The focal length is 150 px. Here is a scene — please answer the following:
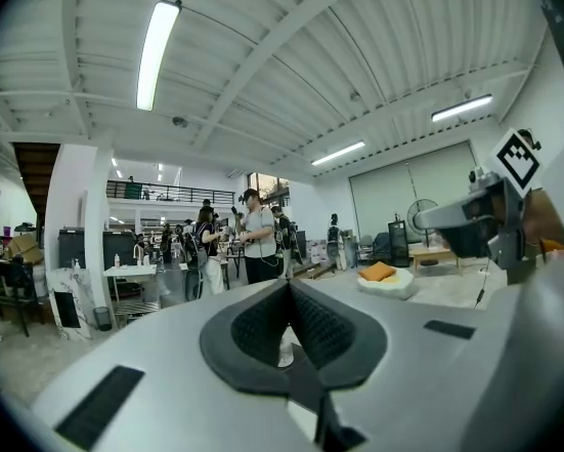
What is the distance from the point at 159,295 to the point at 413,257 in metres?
5.074

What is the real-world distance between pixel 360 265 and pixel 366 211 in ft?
5.112

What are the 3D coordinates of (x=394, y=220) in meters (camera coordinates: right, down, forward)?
(3.025, -0.073, 3.595)

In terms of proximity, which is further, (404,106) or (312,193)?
(312,193)

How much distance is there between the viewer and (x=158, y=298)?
1765 millimetres

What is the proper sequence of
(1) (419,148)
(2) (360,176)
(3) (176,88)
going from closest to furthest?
1. (3) (176,88)
2. (1) (419,148)
3. (2) (360,176)

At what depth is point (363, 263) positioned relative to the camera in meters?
3.826

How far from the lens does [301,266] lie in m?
3.821

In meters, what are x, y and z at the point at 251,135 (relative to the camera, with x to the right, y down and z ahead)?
(-0.493, -1.399, 2.147)

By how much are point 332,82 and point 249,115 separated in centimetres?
121.3

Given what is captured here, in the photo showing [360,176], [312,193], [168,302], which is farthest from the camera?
[312,193]

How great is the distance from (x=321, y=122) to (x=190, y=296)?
332.6cm

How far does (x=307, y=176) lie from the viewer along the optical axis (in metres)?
4.654

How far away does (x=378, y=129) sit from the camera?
2350 mm

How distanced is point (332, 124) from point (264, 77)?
1424 mm

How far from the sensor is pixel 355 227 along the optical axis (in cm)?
426.5

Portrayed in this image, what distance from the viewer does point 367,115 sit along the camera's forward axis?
1.893 m

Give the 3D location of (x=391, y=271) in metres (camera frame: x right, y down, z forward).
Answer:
(1.769, 0.779, 2.181)

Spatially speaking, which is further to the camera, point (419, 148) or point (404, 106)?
point (419, 148)

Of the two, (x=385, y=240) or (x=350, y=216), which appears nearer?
(x=385, y=240)

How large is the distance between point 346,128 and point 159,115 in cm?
295.5

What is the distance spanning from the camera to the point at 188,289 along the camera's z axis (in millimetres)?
1946

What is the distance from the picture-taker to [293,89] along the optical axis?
1453mm
